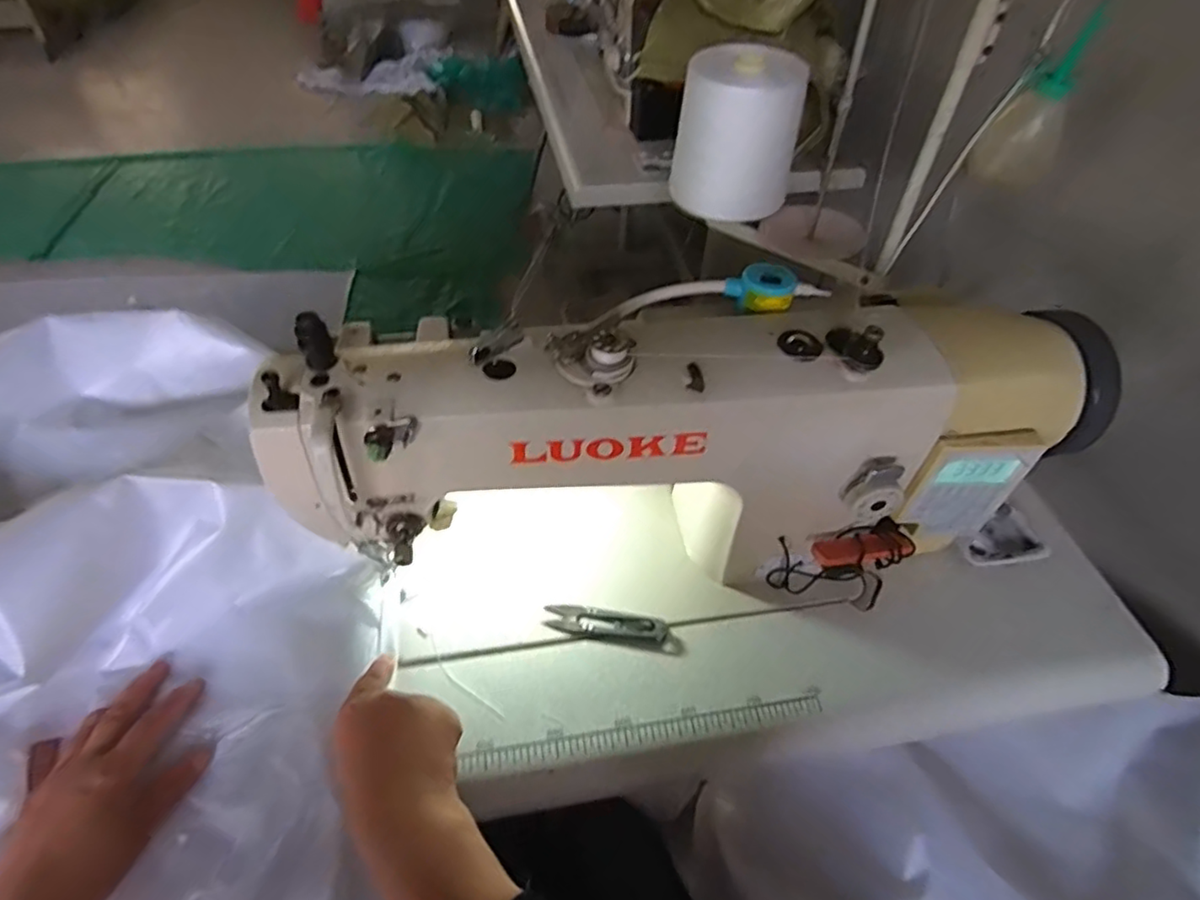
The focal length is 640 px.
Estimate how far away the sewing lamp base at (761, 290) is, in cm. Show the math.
Edges: (725, 285), (798, 285)
Real size ≈ 5.5 cm
Size in the image = 798 - 725 = 73 px
Distance = focal length × real size / size in the image = 640 × 5.5 / 73 = 48.2 cm
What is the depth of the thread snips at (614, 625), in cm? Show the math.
Edges: (546, 620), (669, 635)
Real size ≈ 10.2 cm
Size in the image = √((669 - 546)² + (635 - 620)²) = 124 px
Distance = focal length × real size / size in the image = 640 × 10.2 / 124 = 52.6 cm
